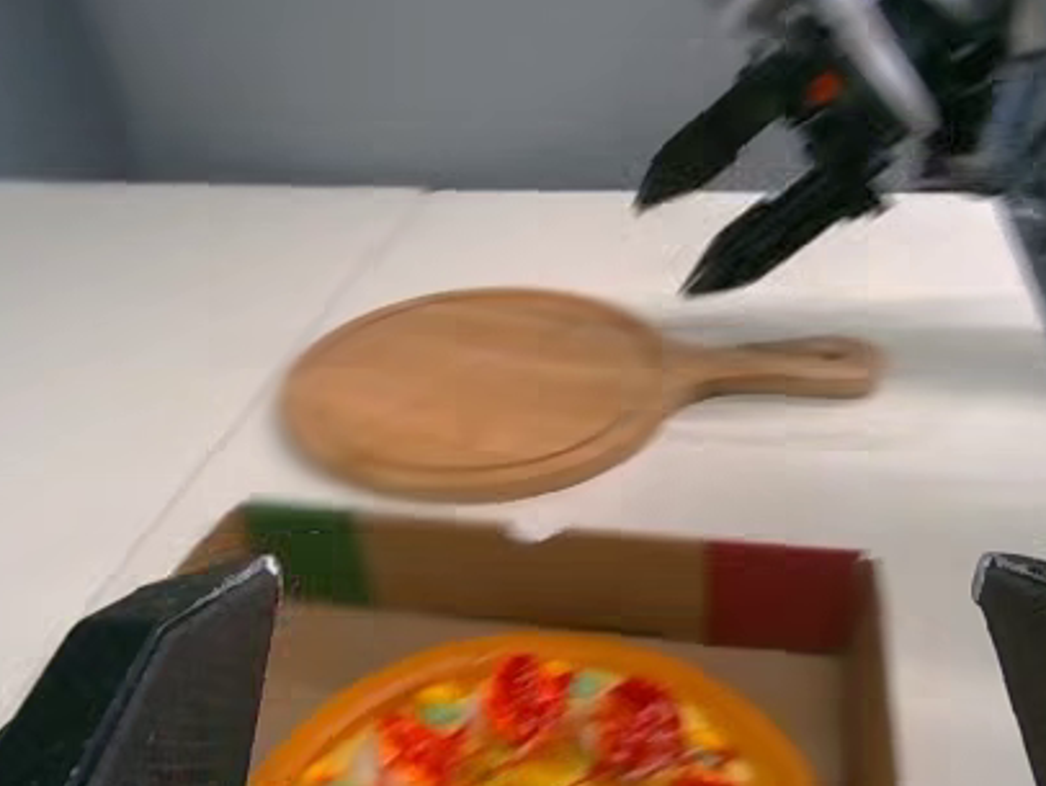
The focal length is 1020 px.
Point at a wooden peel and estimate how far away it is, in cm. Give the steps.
Position in the image: (462, 395)
Opposite edges: (282, 395), (861, 395)
Span in the image = 861 - 282 = 579 px
Actual span ~ 28.0 cm
Distance = focal length * actual span / span in the image = 1020 * 28.0 / 579 = 49.3 cm
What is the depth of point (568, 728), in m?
0.304
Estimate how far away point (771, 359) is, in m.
0.492
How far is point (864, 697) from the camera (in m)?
0.304
